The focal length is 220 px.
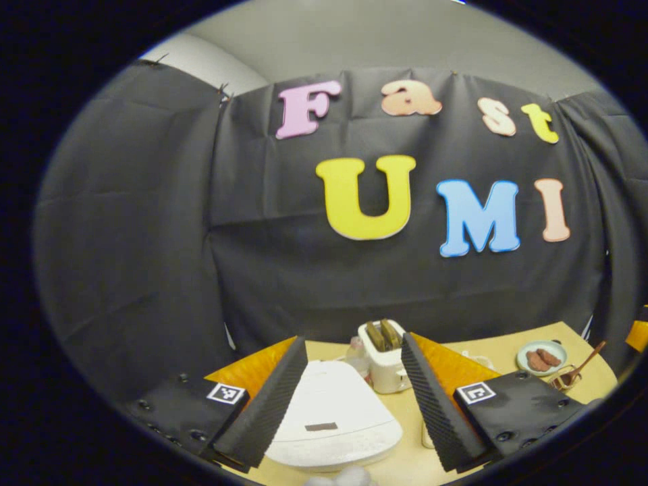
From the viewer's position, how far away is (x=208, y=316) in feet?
2.53

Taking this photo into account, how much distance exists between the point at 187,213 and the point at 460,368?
0.93 meters

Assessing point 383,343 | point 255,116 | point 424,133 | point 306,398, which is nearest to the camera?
point 306,398

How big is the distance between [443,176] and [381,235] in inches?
12.92

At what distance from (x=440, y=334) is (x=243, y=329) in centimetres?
83.0

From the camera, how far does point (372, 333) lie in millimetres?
554

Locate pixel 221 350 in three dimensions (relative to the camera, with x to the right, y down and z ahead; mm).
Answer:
(-480, 537, 781)

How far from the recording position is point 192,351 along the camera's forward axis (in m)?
0.64

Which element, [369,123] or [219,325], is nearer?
[369,123]

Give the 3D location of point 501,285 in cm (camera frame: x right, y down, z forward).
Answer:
(67.5, 19.0, 60.9)

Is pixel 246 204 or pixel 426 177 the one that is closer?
pixel 426 177

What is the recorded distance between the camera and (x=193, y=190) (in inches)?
29.75

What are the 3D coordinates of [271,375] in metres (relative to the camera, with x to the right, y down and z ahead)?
(-0.032, 0.080, 0.094)

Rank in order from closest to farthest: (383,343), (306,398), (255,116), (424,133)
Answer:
(306,398) → (383,343) → (424,133) → (255,116)

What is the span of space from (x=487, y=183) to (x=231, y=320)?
4.000ft

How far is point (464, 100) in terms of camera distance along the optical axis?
0.56m

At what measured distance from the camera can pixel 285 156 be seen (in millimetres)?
740

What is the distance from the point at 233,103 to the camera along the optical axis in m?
0.78

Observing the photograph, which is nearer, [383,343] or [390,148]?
[383,343]

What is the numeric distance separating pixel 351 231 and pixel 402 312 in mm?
388

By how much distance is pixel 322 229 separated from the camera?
2.412ft

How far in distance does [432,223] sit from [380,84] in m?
0.70

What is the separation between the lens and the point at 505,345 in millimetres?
511
